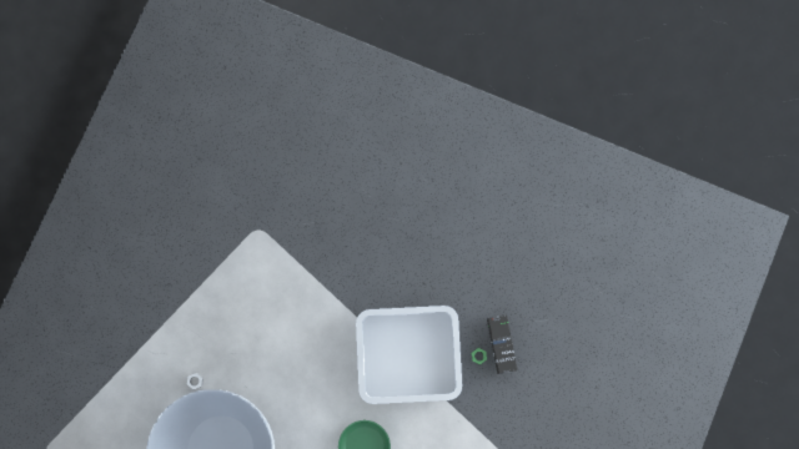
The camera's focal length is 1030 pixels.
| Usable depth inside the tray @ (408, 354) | 2.1 centimetres |
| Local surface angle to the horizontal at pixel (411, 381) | 0° |
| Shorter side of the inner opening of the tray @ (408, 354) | 9.1 centimetres |
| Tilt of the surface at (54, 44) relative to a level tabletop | 90° |
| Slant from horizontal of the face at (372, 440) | 0° |
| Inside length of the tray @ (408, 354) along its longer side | 10.1 centimetres |
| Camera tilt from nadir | 8° |
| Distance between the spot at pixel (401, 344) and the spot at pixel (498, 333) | 11.1 centimetres |
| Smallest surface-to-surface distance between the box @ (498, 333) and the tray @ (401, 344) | 3.4 centimetres |
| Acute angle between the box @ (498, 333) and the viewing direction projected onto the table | 7° |
